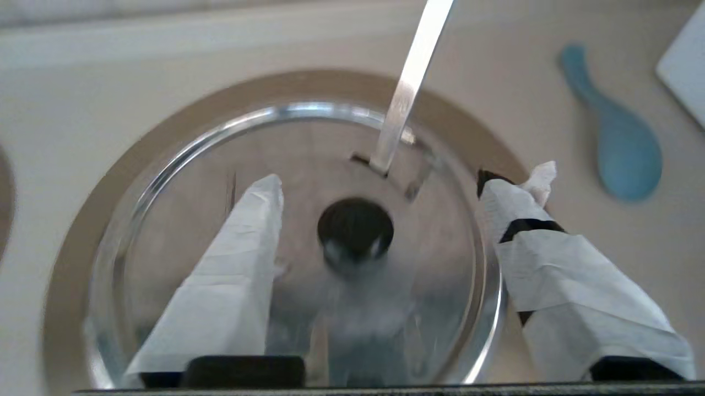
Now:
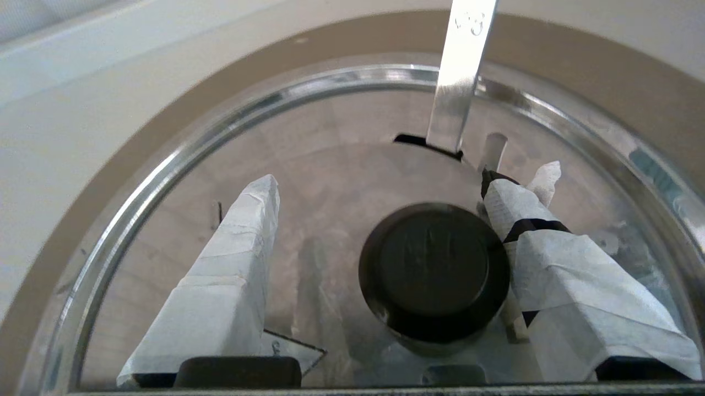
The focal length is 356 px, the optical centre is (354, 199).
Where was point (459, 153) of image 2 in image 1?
[386, 174]
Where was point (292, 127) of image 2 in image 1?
[283, 136]
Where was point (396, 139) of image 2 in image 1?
[351, 159]
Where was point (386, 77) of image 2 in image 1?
[352, 117]
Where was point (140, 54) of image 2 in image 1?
[172, 53]
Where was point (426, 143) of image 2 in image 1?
[369, 165]
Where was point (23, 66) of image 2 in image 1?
[76, 43]
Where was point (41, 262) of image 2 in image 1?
[91, 196]
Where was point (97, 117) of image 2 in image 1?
[134, 97]
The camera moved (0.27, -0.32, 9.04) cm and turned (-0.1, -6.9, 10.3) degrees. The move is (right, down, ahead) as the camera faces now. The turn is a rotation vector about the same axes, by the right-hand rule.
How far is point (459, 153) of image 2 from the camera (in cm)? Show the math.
Same point in image 1: (386, 174)
Lens distortion: small
Without the rotation = (386, 174) rotated by (0.1, 6.9, -10.3) degrees = (424, 164)
Shift in x = 424 − 459 = -35 px
Pixels from centre = 424 − 354 = 70 px
Depth = (focal length × move right − pixels from centre × move ahead) / shift = (356 × 0.27 − 70 × 9.04) / (-35) = (96.12 − 632.8) / (-35) = -536.68 / (-35) = 15.3 cm
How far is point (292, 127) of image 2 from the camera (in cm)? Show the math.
Same point in image 1: (283, 136)
Lens distortion: small
Without the rotation = (283, 136) rotated by (0.1, 6.9, -10.3) degrees = (317, 146)
Shift in x = 317 − 292 = 25 px
Pixels from centre = 317 − 354 = -37 px
Depth = (focal length × move right − pixels from centre × move ahead) / shift = (356 × 0.27 − (-37) × 9.04) / 25 = (96.12 − (-334.48)) / 25 = 430.6 / 25 = 17.2 cm
